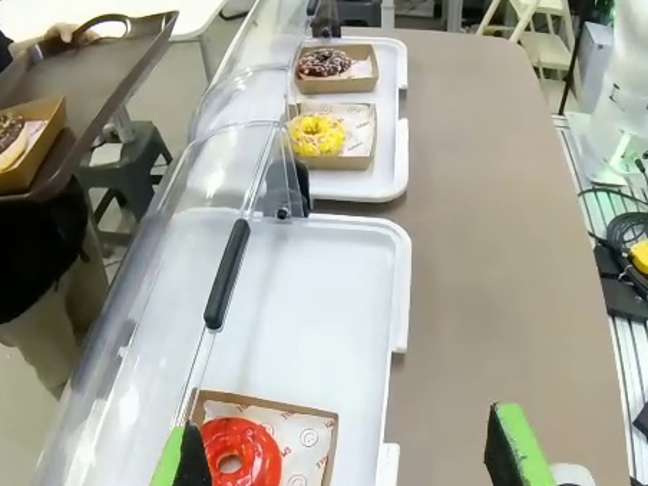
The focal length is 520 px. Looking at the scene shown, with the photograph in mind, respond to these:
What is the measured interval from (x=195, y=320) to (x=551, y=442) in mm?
363

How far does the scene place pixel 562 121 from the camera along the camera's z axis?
105.6 cm

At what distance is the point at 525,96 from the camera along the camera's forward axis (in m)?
0.859

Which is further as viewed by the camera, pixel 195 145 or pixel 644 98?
pixel 644 98

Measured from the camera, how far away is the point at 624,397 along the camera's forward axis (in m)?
0.632

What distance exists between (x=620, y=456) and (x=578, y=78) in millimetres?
2081

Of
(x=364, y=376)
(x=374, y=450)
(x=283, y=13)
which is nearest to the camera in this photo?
(x=374, y=450)

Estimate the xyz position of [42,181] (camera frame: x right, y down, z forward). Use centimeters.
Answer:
(-27.1, -6.3, 45.0)

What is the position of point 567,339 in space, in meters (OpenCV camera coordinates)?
(0.274, 0.104, 0.534)

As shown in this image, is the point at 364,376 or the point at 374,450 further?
the point at 364,376

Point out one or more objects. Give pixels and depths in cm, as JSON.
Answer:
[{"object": "red donut", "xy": [241, 462], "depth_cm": 42.6}]

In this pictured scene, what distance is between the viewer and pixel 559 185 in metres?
0.702

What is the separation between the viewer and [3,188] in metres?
0.443

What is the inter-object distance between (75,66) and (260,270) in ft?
1.231

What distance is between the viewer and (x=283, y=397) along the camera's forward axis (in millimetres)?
498

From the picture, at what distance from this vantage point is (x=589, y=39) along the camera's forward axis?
1.958 m

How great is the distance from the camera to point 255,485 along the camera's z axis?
15.99 inches

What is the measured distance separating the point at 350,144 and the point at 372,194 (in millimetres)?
134
